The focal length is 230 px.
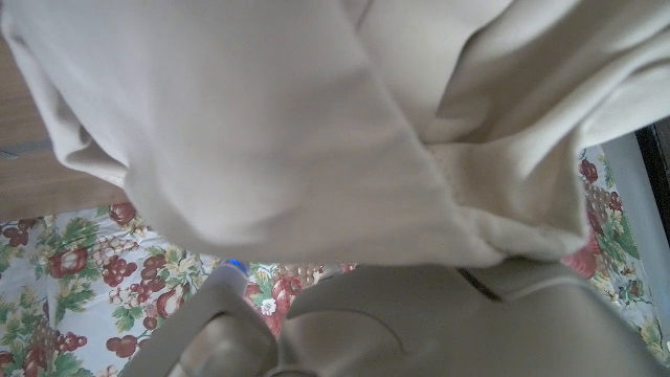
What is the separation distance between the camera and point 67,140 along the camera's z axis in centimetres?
12.4

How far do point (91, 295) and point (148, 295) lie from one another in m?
0.108

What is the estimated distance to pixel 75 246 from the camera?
0.495 meters

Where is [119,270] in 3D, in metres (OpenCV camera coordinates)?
(-0.442, 0.146, 0.490)

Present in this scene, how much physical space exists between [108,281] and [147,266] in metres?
0.077

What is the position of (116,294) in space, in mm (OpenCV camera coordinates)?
(-445, 191, 486)

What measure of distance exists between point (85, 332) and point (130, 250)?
16.3 centimetres

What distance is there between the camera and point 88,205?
0.472m

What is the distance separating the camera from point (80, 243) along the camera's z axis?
0.496 metres

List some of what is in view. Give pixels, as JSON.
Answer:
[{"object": "jacket", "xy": [313, 136]}]

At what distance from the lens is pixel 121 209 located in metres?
0.504

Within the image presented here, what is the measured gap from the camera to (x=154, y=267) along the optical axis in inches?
19.53

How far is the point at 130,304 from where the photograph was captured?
1.604 ft

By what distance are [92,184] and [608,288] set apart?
2.824 feet

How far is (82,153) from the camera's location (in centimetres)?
13.5
